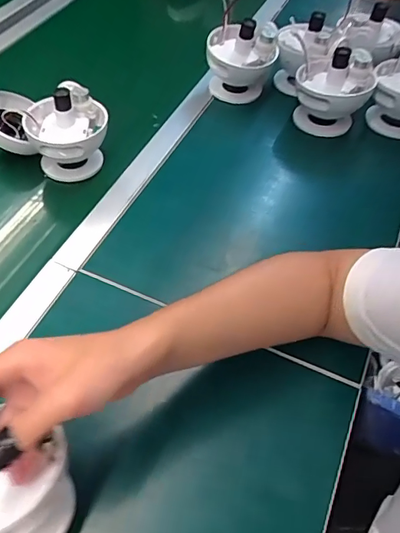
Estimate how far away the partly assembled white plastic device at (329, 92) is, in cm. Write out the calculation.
Edge pixels: (337, 46), (337, 137)
Real size ≈ 14.6 cm
Size in pixels = 137 - 46 = 91 px
Focal length ≈ 450 px
Depth = focal length × real size / size in pixels = 450 × 14.6 / 91 = 72.2 cm
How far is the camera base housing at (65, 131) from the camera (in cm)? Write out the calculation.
Edge pixels: (66, 81), (66, 183)
Real size ≈ 14.9 cm
Size in pixels = 183 - 81 = 102 px
Depth = focal length × real size / size in pixels = 450 × 14.9 / 102 = 65.7 cm
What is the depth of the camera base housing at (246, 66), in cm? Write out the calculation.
Edge pixels: (244, 19), (244, 104)
Real size ≈ 14.9 cm
Size in pixels = 104 - 19 = 85 px
Depth = focal length × real size / size in pixels = 450 × 14.9 / 85 = 78.9 cm
